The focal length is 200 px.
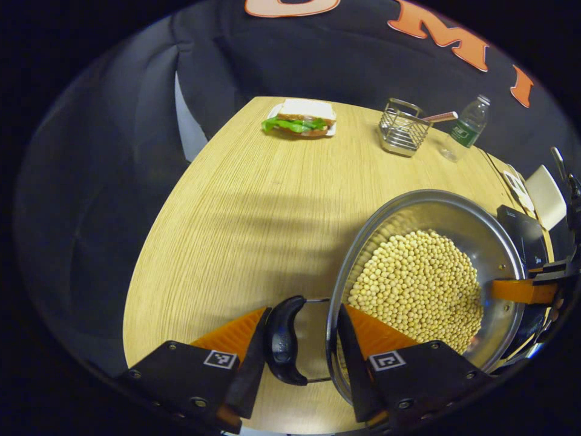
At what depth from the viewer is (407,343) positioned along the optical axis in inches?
2.73

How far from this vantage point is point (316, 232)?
0.228 metres

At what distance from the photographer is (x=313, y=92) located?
47.9cm

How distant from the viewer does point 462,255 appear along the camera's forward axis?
17.9cm

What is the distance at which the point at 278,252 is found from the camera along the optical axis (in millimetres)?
215

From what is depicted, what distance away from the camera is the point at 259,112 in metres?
0.399

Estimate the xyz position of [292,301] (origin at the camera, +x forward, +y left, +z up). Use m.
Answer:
(0.130, -0.001, -0.069)

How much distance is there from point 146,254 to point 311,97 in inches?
24.33

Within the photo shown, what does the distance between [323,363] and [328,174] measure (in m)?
0.282

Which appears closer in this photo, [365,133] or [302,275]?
[302,275]

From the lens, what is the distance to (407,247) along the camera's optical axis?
192 millimetres

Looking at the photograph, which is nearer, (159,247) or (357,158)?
(159,247)

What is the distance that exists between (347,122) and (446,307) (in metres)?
0.437

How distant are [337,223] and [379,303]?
12.0 cm

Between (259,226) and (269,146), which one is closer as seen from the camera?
(259,226)

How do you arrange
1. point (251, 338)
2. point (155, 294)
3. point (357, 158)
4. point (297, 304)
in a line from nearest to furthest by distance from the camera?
point (251, 338)
point (297, 304)
point (155, 294)
point (357, 158)

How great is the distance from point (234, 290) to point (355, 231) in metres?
0.163

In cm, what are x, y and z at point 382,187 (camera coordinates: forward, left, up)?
(27.1, -14.1, 5.4)

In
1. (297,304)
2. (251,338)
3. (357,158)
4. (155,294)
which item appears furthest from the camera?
(357,158)

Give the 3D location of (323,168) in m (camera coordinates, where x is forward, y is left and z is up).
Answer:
(0.288, -0.050, 0.087)

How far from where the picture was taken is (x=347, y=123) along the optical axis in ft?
1.234

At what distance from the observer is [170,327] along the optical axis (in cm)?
15.7

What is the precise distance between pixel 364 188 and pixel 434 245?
0.447 feet
